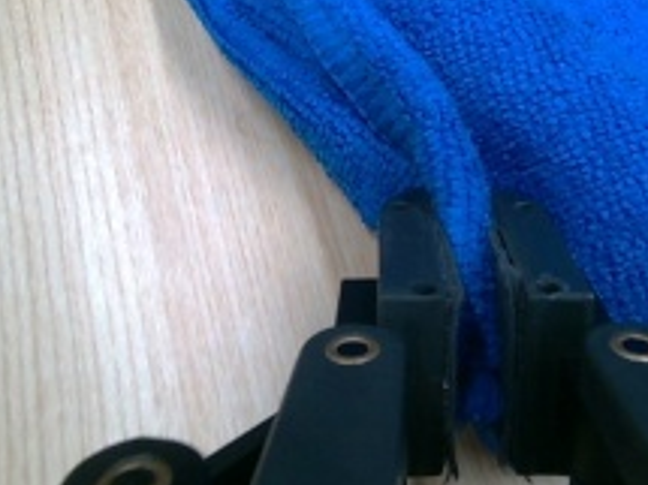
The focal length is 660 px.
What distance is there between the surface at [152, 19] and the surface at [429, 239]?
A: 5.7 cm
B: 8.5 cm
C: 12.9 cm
B
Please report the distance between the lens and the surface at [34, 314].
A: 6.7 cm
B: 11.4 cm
B
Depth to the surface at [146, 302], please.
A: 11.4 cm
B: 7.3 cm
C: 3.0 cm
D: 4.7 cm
A
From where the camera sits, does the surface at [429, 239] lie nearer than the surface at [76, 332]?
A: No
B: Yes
B
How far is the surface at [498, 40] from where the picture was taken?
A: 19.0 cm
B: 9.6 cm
B
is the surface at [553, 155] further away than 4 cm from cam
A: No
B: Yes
B
